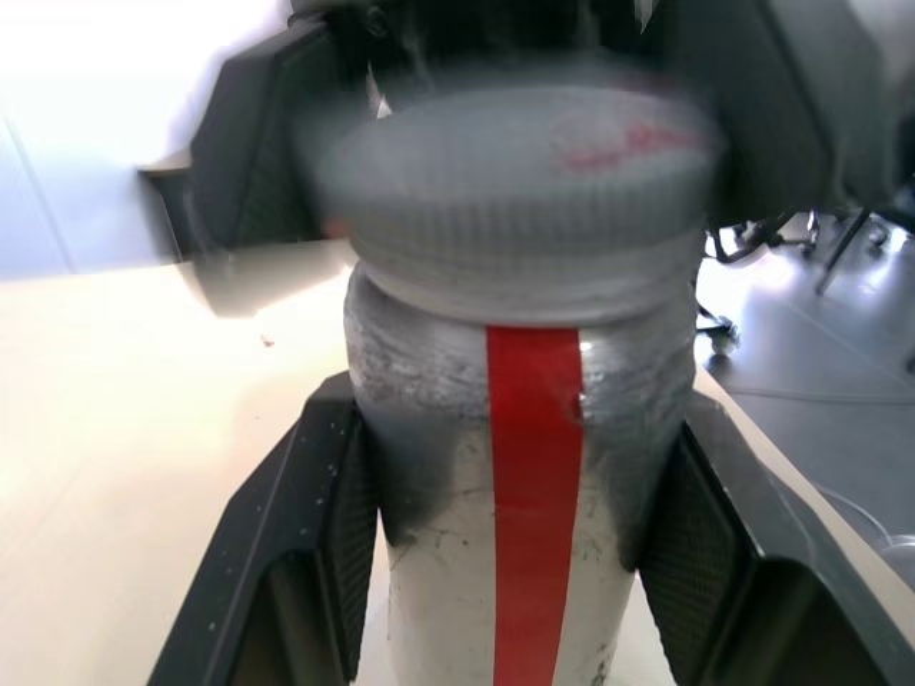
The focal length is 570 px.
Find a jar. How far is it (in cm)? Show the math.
Pixel: (515, 499)
Endpoints: (353, 383), (691, 383)
Apparent size = 691 − 353 = 338 px
Physical size ≈ 4.0 cm
Depth = focal length × physical size / apparent size = 570 × 4.0 / 338 = 6.7 cm
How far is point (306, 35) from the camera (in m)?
0.077
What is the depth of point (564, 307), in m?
0.057
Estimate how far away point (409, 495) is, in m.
0.071
